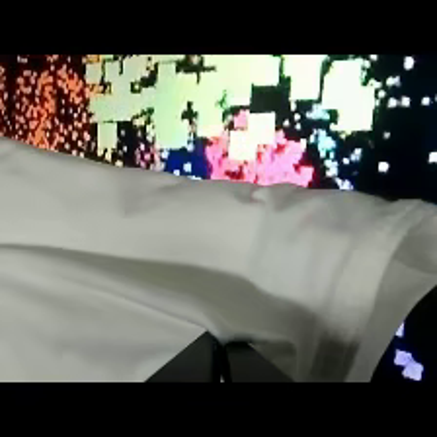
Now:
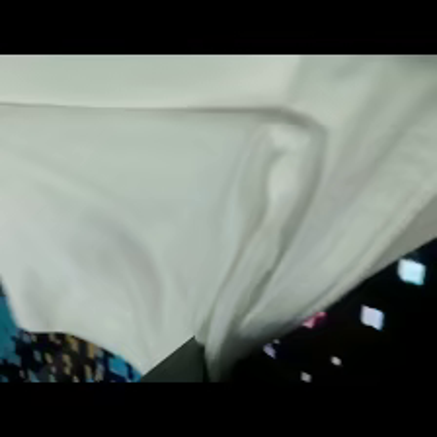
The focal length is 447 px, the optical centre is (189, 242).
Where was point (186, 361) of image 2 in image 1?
on the gripper
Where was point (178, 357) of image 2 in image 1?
on the gripper
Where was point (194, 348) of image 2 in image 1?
on the gripper
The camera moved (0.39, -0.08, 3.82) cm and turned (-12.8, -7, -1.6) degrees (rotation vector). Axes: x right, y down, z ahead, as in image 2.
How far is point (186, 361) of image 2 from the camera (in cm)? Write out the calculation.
Same point in image 1: it moves with the camera, so can't triangulate
Depth ~ 12.6 cm
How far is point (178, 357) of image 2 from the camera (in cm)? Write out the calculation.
Same point in image 1: it moves with the camera, so can't triangulate
Depth ~ 13.0 cm
